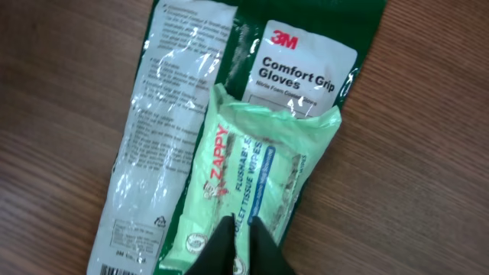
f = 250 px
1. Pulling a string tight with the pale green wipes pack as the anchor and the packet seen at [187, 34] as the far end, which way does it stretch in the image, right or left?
Left.
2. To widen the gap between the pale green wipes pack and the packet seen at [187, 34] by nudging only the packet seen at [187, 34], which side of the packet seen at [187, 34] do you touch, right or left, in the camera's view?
Right.
